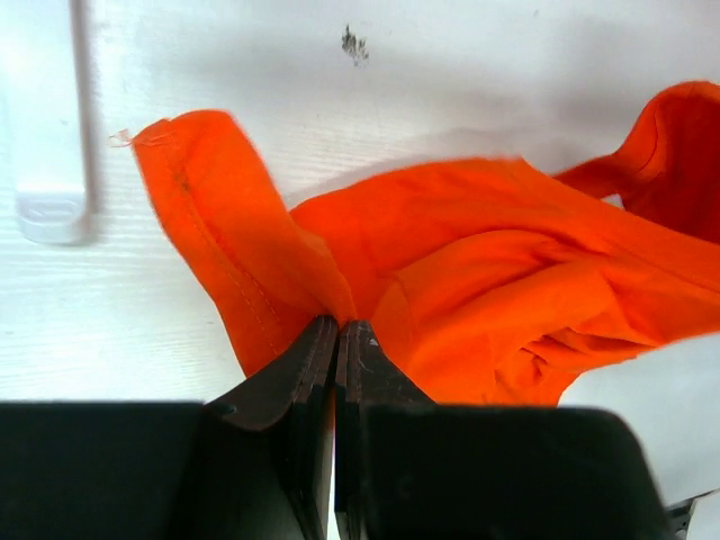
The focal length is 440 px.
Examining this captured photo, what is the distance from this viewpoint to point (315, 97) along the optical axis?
26.2 cm

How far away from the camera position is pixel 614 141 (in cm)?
35.8

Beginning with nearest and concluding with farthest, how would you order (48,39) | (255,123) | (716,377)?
1. (48,39)
2. (255,123)
3. (716,377)

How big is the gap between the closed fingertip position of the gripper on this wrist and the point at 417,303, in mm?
98

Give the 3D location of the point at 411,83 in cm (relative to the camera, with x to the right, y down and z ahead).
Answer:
(3.6, -12.4, 28.2)

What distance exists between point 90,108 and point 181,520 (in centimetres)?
24.9

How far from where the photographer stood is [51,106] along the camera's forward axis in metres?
0.200

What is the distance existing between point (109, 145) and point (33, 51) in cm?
5.0

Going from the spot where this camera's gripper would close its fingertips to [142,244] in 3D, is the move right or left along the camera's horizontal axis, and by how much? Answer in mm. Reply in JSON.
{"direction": "left", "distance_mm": 114}

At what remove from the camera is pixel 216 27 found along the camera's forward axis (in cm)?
23.4

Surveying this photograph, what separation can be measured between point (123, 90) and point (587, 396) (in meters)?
0.452

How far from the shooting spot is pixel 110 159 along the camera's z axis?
23.0 centimetres

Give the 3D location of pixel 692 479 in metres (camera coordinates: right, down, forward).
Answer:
(0.415, 0.250, 0.536)

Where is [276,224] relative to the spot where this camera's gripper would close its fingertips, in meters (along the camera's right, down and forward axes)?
(-0.026, -0.038, 0.025)

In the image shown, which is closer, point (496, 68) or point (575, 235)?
point (575, 235)

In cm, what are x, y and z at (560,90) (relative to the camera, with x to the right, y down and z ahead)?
(15.4, -14.0, 32.7)

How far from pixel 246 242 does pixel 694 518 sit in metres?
0.680

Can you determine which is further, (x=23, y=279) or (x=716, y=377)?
(x=716, y=377)

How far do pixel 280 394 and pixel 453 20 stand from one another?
0.286 metres

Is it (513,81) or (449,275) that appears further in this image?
(513,81)

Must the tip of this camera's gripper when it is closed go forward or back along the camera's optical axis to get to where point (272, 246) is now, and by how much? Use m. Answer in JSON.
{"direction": "forward", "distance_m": 0.021}

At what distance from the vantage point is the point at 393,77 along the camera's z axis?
277 millimetres

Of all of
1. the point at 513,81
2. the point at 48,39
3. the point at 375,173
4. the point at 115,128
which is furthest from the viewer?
the point at 513,81

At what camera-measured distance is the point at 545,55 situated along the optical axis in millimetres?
314

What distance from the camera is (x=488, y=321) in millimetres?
234

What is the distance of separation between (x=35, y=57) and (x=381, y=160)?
0.187 m

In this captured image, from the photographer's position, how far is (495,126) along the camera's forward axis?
31.3 centimetres
